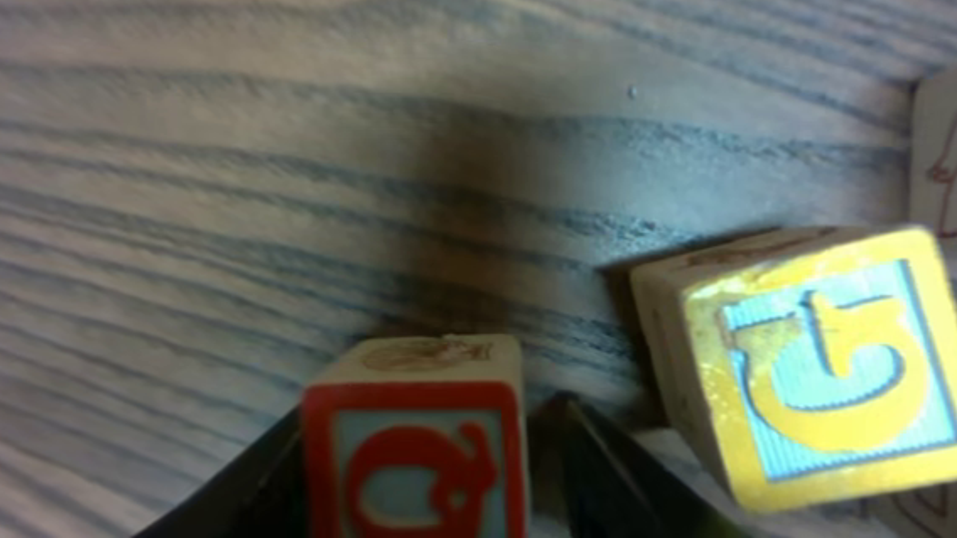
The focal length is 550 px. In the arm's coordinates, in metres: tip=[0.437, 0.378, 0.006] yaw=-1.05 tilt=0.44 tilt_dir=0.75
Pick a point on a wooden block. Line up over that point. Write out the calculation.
Wooden block: pixel (410, 408)
Where the gripper would land: (441, 433)
Offset right in the image ≈ -0.001 m
Offset up in the image ≈ 0.012 m
Image right, in the arm's axes = (cos(yaw), sin(yaw)) = (cos(-1.05), sin(-1.05)) = (0.498, -0.867)
Image up, in the arm's axes = (-sin(yaw), cos(yaw)) = (0.867, 0.498)
Move = offset right × image right + offset up × image up = -0.001 × (0.498, -0.867) + 0.012 × (0.867, 0.498) = (0.010, 0.007) m
Target = tip + move = (0.437, 0.378) + (0.010, 0.007) = (0.447, 0.385) m
Distance to move = √(0.010² + 0.007²) = 0.012 m
Lined up before moving (within 0.02 m)? 0.012 < 0.02, so yes
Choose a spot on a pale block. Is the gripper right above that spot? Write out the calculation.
Pale block: pixel (947, 181)
Where the gripper would land: (441, 433)
Offset right in the image ≈ 0.076 m
Offset up in the image ≈ 0.043 m
Image right, in the arm's axes = (cos(yaw), sin(yaw)) = (cos(-1.05), sin(-1.05)) = (0.498, -0.867)
Image up, in the arm's axes = (-sin(yaw), cos(yaw)) = (0.867, 0.498)
Move = offset right × image right + offset up × image up = 0.076 × (0.498, -0.867) + 0.043 × (0.867, 0.498) = (0.075, -0.044) m
Target = tip + move = (0.437, 0.378) + (0.075, -0.044) = (0.512, 0.334) m
Distance to move = √(0.075² + (-0.044)²) = 0.087 m
Lined up (within 0.02 m)? 0.087 ≥ 0.02, so no
